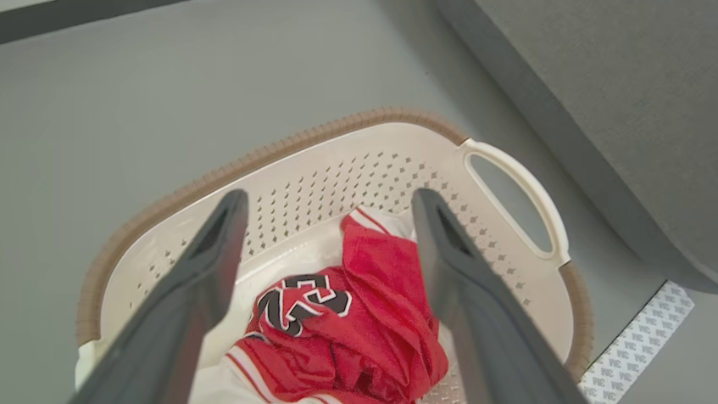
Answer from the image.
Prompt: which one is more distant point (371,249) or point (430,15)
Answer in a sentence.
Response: Point (430,15) is more distant.

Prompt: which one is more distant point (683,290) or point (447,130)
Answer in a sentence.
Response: Point (683,290) is more distant.

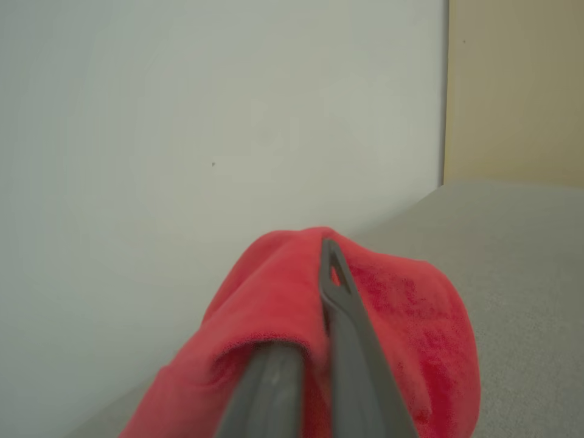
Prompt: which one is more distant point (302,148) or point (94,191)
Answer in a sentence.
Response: Point (302,148) is more distant.

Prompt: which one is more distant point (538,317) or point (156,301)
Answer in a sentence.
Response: Point (156,301) is more distant.

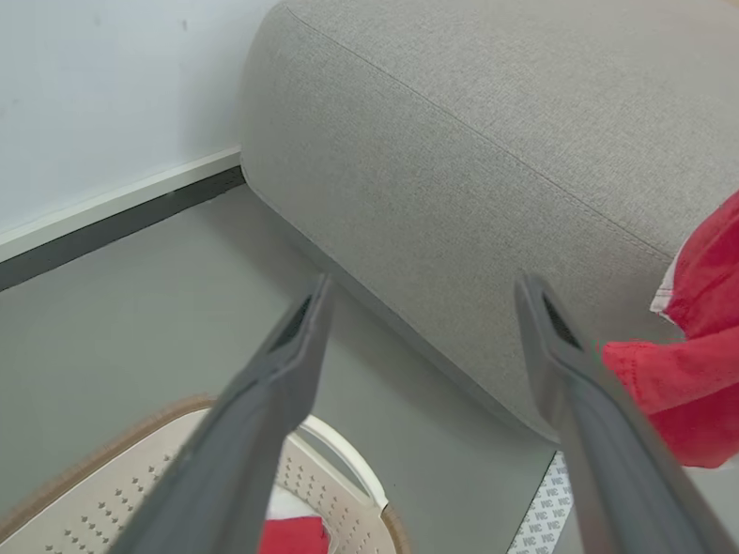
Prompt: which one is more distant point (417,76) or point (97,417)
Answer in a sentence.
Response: Point (97,417) is more distant.

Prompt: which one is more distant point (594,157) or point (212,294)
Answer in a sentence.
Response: Point (212,294) is more distant.

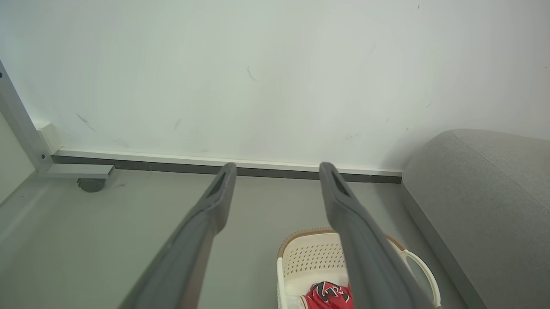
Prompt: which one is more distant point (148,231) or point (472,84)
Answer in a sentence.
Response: Point (472,84) is more distant.

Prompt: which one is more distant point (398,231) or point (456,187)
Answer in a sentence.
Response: Point (398,231) is more distant.

